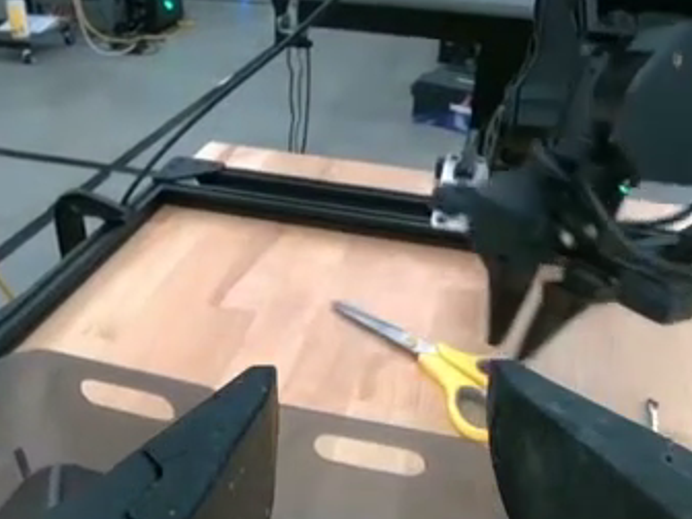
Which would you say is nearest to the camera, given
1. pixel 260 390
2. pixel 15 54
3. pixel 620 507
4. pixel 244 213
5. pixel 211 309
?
pixel 620 507

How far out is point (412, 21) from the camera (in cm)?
104.9

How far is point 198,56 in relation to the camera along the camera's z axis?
14.139 feet

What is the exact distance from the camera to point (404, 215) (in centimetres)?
66.9

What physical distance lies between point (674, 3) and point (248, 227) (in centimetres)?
42.5

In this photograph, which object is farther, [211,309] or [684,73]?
[211,309]

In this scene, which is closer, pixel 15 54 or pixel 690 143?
pixel 690 143

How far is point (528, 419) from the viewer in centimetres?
8.9

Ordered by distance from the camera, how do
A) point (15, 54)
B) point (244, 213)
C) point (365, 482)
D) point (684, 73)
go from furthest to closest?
point (15, 54), point (244, 213), point (365, 482), point (684, 73)

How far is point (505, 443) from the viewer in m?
0.10

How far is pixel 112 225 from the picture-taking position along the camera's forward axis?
0.62m

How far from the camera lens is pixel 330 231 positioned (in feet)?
2.19

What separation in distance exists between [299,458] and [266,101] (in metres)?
3.36

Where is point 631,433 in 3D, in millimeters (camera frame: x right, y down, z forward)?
(33, 20, 79)

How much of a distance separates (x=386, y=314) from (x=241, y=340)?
0.12m

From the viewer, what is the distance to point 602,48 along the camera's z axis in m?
0.35

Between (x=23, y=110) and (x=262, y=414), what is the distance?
3.78 metres

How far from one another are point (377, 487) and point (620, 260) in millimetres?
181

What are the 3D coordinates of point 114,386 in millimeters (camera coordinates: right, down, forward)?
(-130, 71, 366)

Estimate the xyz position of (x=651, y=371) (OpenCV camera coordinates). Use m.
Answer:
(0.229, 0.085, 0.509)

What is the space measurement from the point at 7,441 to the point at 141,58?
424.2 centimetres

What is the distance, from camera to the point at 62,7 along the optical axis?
4547 mm

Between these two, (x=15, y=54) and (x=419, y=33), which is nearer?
(x=419, y=33)
